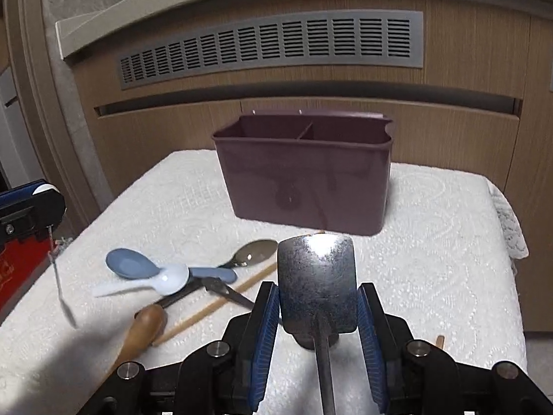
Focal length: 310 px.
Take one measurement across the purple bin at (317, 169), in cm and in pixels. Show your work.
Physical size: about 13.2 cm
Edges: (297, 225), (304, 110)
Apparent size = sqrt((304 - 297)^2 + (225 - 110)^2) = 115 px
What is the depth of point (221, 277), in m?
0.27
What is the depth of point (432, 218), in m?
0.33
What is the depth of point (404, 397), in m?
0.07
